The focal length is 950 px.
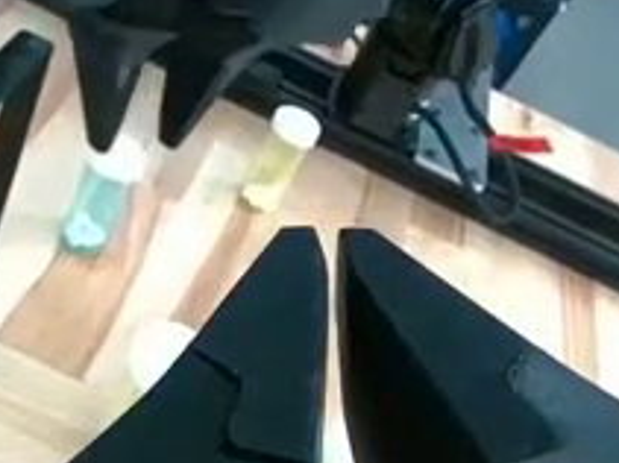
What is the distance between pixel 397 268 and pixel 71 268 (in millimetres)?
390

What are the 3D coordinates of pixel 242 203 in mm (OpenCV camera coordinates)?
(-39, -17, 552)

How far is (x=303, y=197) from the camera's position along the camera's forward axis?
1.903ft

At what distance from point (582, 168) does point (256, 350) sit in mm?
688

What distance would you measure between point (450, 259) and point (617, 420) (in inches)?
20.88

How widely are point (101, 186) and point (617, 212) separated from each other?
1.254ft

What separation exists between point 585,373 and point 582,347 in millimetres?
20

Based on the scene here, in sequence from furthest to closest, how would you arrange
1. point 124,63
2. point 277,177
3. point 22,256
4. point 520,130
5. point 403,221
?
1. point 520,130
2. point 403,221
3. point 277,177
4. point 22,256
5. point 124,63

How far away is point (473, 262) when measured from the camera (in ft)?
1.984

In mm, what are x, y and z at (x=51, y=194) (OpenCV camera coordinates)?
(-134, -19, 492)

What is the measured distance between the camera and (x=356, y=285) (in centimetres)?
9.2

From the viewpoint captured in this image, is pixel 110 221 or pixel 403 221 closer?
pixel 110 221

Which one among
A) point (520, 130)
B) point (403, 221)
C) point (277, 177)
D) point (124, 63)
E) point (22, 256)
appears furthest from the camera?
point (520, 130)

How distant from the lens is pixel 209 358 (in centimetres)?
7.5

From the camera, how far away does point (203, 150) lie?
57.0 centimetres

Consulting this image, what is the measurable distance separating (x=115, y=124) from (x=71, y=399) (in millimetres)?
116

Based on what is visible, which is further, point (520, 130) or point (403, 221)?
point (520, 130)

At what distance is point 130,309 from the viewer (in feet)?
1.521

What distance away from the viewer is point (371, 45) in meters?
0.604

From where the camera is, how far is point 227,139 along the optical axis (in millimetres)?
590

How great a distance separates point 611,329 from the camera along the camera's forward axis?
61.5cm

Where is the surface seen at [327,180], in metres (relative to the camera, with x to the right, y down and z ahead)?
(0.010, -0.033, 0.602)
